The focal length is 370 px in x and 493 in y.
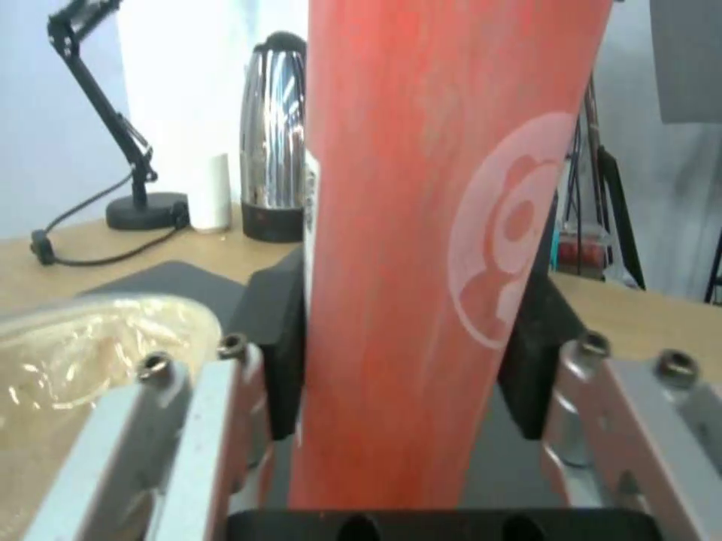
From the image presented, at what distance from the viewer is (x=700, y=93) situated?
1.23 m

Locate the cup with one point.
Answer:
(421, 248)

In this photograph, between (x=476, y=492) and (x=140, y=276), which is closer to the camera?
(x=476, y=492)

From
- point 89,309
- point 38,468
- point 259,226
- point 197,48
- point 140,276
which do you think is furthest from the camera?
point 197,48

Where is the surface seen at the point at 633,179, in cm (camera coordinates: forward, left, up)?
(228.0, -171.6, 42.8)

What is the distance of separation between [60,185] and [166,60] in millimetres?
352

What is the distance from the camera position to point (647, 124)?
2.15 m

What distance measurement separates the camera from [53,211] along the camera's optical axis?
888 mm

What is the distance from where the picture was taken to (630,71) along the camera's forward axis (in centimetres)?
212.9

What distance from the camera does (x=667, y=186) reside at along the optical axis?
86.02 inches

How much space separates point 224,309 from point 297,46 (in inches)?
13.01

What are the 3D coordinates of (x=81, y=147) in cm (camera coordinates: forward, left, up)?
(90.1, 69.4, 22.9)

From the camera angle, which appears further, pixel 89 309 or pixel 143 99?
pixel 143 99

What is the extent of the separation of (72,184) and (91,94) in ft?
1.22

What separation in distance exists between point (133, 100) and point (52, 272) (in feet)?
2.08

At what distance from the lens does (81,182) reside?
916mm

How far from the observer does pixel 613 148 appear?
229.1 centimetres

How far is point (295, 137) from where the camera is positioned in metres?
0.55
